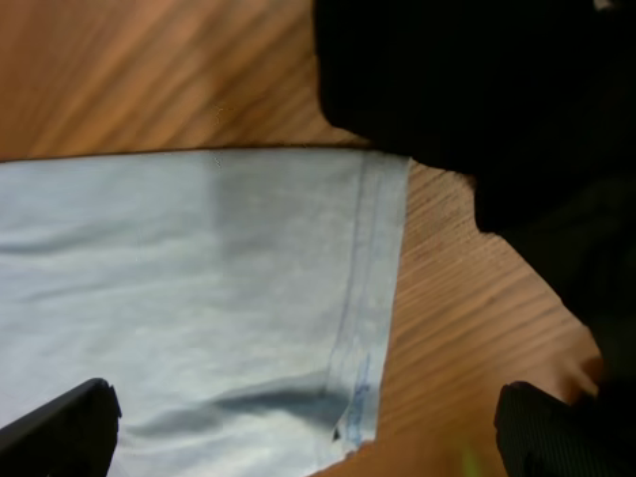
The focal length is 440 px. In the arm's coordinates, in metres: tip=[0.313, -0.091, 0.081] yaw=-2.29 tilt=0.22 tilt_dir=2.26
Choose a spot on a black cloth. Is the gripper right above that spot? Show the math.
Black cloth: at (568, 101)
Where the gripper would land: (316, 190)
Error right in the picture ~ 0.076 m
Error up in the picture ~ 0.039 m
Picture right, in the arm's axes = (cos(yaw), sin(yaw)) = (cos(-2.29), sin(-2.29)) = (-0.659, -0.752)
Picture up, in the arm's axes = (-sin(yaw), cos(yaw)) = (0.752, -0.659)
Move = error right * picture right + error up * picture up = 0.076 * (-0.659, -0.752) + 0.039 * (0.752, -0.659) = (-0.021, -0.083) m
New position = tip + move = (0.313, -0.091) + (-0.021, -0.083) = (0.292, -0.174) m
Distance to move = sqrt((-0.021)**2 + (-0.083)**2) = 0.086 m
Lined up (within 0.02 m)? 0.086 >= 0.02, so no
